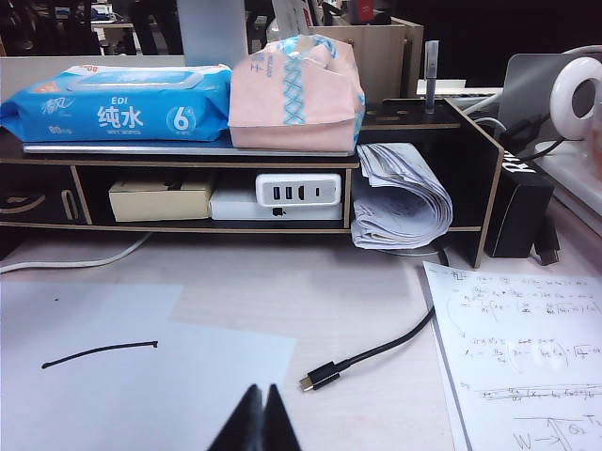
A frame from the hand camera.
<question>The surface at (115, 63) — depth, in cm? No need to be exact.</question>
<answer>56 centimetres.</answer>
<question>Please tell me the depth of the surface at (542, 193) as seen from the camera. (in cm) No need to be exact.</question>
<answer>39 centimetres.</answer>
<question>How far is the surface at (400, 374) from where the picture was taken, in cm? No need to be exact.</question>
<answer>30 centimetres.</answer>
